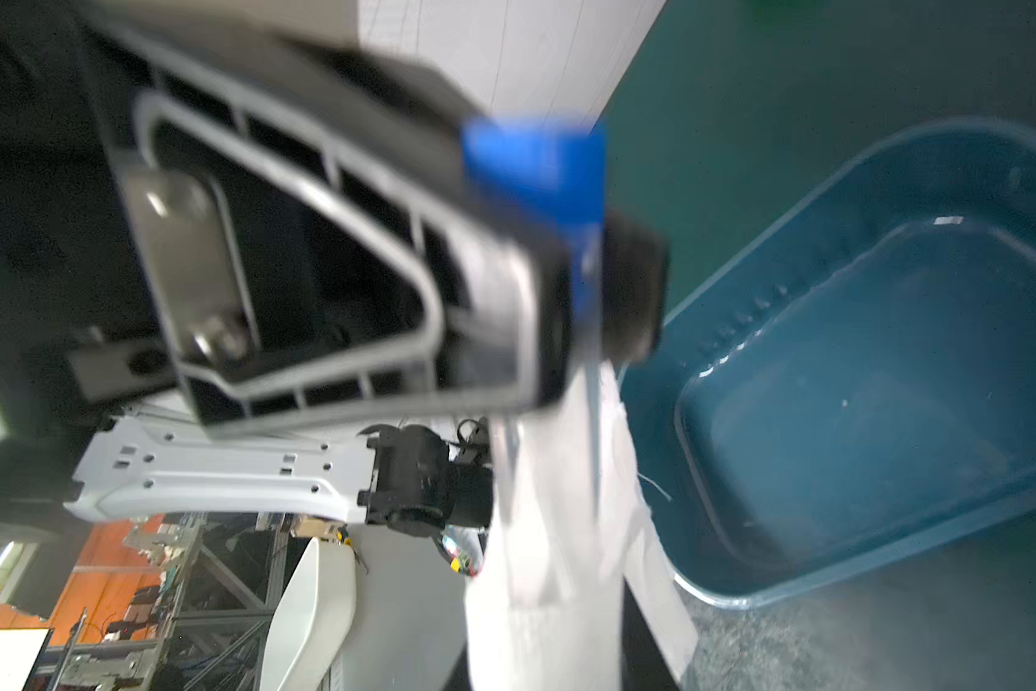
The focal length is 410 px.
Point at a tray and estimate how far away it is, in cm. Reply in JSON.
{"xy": [877, 394], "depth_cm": 23.7}
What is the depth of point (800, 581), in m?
0.184
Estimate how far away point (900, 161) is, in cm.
21.8
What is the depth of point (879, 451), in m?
0.228
